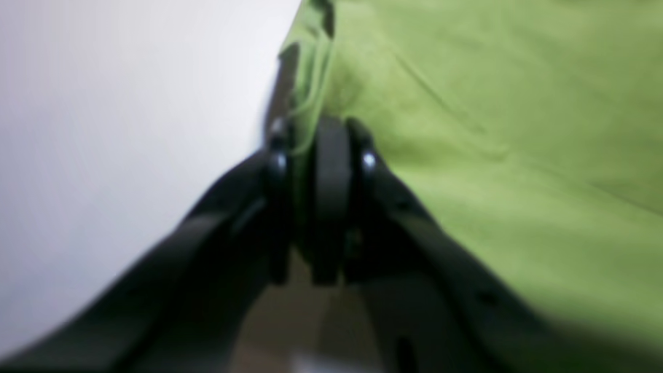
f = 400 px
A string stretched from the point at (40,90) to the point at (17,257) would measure 2.9 inches.
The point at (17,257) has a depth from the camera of 6.0 inches.
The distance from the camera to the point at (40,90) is 6.7 inches.
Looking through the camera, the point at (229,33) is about 7.5 inches away.
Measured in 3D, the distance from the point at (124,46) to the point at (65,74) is 1.2 inches.
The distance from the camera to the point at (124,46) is 7.1 inches.
